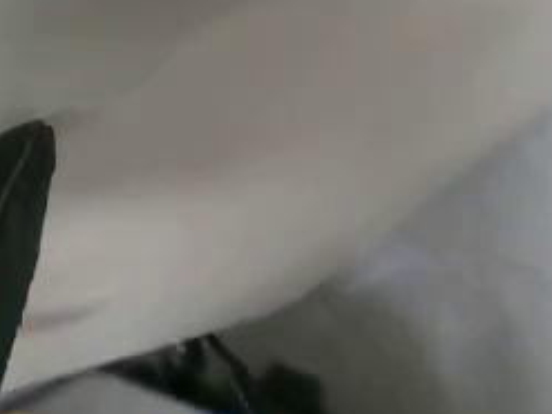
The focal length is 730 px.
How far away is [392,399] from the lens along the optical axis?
707 millimetres

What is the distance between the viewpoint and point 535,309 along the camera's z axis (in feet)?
2.225

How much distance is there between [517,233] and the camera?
2.253 ft

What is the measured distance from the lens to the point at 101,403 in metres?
0.546

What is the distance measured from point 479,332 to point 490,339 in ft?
0.038

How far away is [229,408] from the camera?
524 mm

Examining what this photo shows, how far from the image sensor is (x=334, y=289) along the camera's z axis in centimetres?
73.0

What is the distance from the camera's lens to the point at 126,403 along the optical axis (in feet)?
1.772

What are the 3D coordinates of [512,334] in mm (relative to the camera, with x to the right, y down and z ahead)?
(220, 118, 682)

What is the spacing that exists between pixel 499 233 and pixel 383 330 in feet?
0.475

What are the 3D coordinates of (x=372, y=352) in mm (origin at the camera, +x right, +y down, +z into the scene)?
(93, 140, 715)

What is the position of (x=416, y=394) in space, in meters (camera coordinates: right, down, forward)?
(0.134, 0.178, 0.701)

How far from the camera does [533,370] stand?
674 millimetres

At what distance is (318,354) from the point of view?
0.727m

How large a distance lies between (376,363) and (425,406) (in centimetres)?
6.0
